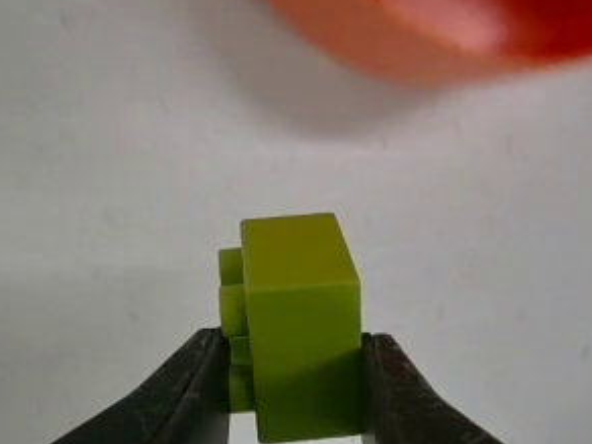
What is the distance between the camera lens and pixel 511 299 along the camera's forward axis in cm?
31.5

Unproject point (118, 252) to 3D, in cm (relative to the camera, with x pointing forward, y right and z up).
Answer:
(27.9, -6.2, -1.1)

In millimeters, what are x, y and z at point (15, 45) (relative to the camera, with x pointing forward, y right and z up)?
(268, -93, 58)

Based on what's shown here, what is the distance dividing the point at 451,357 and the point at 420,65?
0.431ft

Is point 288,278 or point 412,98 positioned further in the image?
point 412,98

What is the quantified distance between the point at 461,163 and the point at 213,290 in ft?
0.35

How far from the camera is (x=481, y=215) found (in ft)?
1.02

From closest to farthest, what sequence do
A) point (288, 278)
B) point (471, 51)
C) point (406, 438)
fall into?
point (406, 438), point (288, 278), point (471, 51)

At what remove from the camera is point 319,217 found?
0.16 meters

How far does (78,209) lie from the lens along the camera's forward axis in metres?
0.28

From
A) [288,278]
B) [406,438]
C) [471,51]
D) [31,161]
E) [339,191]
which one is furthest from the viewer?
[339,191]

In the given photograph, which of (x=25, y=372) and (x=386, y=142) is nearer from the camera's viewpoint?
(x=25, y=372)

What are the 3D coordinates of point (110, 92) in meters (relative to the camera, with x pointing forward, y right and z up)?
(0.276, -0.063, 0.044)

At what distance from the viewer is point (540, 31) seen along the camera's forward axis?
277 millimetres

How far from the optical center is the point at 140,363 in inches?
11.13

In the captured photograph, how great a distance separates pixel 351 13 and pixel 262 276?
0.343 ft

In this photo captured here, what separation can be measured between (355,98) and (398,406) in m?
0.21

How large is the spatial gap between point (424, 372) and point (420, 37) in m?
0.15

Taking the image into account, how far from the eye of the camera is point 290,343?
135mm

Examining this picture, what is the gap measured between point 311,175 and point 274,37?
0.167 feet

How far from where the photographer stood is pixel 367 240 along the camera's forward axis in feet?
0.98

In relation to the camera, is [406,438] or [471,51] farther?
[471,51]

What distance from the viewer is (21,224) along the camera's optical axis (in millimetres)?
271
